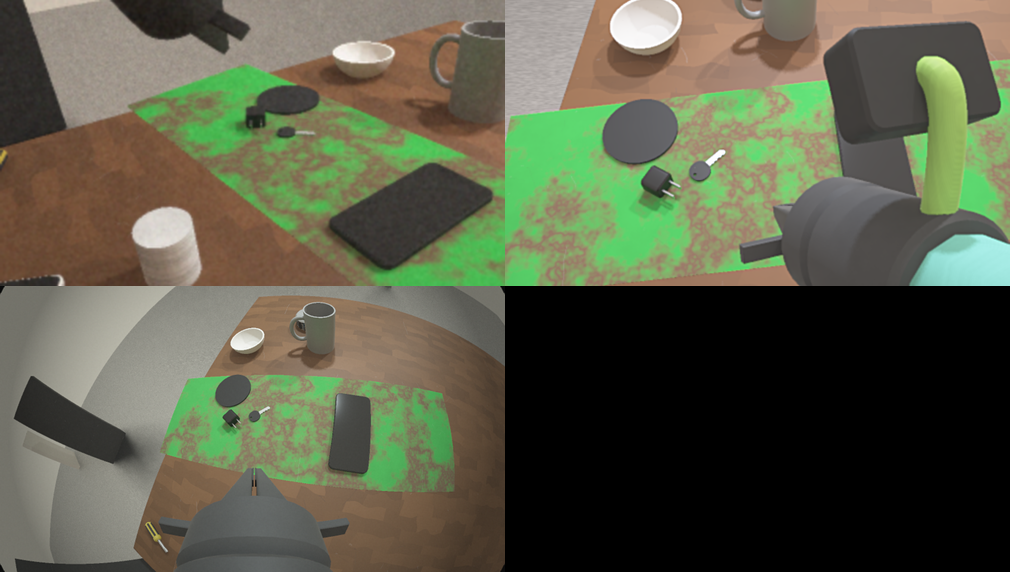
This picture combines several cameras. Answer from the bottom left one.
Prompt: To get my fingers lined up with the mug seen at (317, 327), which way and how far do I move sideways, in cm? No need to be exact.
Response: right: 13 cm

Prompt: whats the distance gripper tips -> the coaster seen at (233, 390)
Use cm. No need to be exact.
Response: about 29 cm

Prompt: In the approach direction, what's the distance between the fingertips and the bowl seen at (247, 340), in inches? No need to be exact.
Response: about 15 in

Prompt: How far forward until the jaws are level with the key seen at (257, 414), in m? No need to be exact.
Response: about 0.22 m

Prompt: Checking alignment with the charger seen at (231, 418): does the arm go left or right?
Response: left

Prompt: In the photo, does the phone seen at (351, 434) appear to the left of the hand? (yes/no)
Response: no

